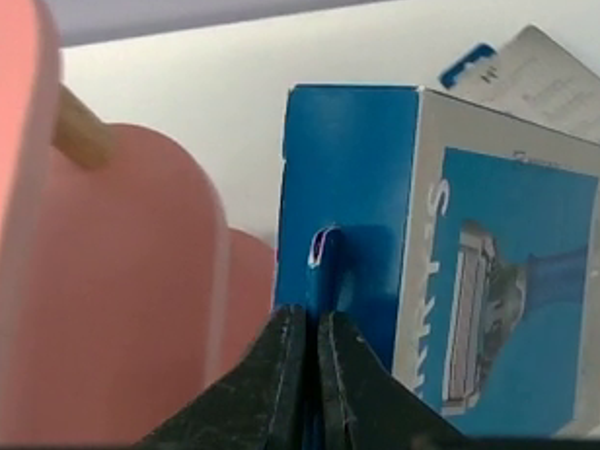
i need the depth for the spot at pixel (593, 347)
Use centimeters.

Around 25.8 cm.

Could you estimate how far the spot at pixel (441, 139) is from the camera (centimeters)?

Around 15.4 cm.

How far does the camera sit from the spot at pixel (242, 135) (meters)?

Around 0.678 m.

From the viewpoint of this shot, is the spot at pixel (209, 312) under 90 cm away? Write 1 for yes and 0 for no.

1

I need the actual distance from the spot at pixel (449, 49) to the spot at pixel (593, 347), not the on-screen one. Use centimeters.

Around 43.4 cm.

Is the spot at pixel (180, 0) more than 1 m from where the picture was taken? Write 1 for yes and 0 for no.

0

